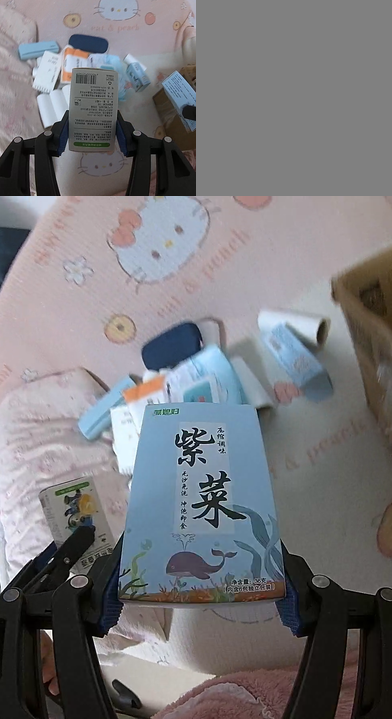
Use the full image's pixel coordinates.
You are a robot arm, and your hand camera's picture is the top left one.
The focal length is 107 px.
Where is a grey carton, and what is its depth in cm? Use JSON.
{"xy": [93, 109], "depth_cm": 10.4}
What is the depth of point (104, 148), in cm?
9.7
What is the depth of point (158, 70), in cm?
46.2
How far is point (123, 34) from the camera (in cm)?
40.0
